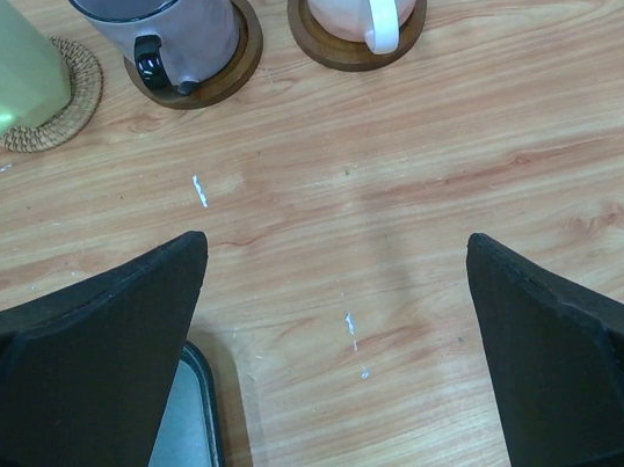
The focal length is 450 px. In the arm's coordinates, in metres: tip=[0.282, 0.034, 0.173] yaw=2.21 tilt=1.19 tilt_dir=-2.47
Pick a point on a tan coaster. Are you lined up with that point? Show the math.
Tan coaster: at (62, 128)
Spot straight below the gripper: (358, 290)
Gap right in the image ≈ -0.228 m
Gap up in the image ≈ 0.121 m
Image right, in the arm's axes = (cos(yaw), sin(yaw)) = (cos(2.21), sin(2.21)) = (-0.597, 0.803)
Image up, in the arm's axes = (-sin(yaw), cos(yaw)) = (-0.803, -0.597)
Move = gap right × image right + gap up × image up = -0.228 × (-0.597, 0.803) + 0.121 × (-0.803, -0.597) = (0.039, -0.255) m
Target = tip + move = (0.282, 0.034) + (0.039, -0.255) = (0.321, -0.221) m
Length of the move = √(0.039² + (-0.255)²) = 0.258 m
Lined up (within 0.02 m)? 0.258 ≥ 0.02, so no
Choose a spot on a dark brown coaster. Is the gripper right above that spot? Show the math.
Dark brown coaster: at (232, 78)
Spot straight below the gripper: (358, 290)
Gap right in the image ≈ -0.094 m
Gap up in the image ≈ 0.156 m
Image right, in the arm's axes = (cos(yaw), sin(yaw)) = (cos(2.21), sin(2.21)) = (-0.597, 0.803)
Image up, in the arm's axes = (-sin(yaw), cos(yaw)) = (-0.803, -0.597)
Move = gap right × image right + gap up × image up = -0.094 × (-0.597, 0.803) + 0.156 × (-0.803, -0.597) = (-0.069, -0.169) m
Target = tip + move = (0.282, 0.034) + (-0.069, -0.169) = (0.213, -0.135) m
Length of the move = √((-0.069)² + (-0.169)²) = 0.183 m
Lined up (within 0.02 m)? 0.183 ≥ 0.02, so no
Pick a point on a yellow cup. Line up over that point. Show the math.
Yellow cup: at (28, 85)
Spot straight below the gripper: (358, 290)
Gap right in the image ≈ -0.218 m
Gap up in the image ≈ 0.128 m
Image right, in the arm's axes = (cos(yaw), sin(yaw)) = (cos(2.21), sin(2.21)) = (-0.597, 0.803)
Image up, in the arm's axes = (-sin(yaw), cos(yaw)) = (-0.803, -0.597)
Move = gap right × image right + gap up × image up = -0.218 × (-0.597, 0.803) + 0.128 × (-0.803, -0.597) = (0.027, -0.251) m
Target = tip + move = (0.282, 0.034) + (0.027, -0.251) = (0.309, -0.217) m
Length of the move = √(0.027² + (-0.251)²) = 0.252 m
Lined up to begin with (within 0.02 m)? 0.252 ≥ 0.02, so no
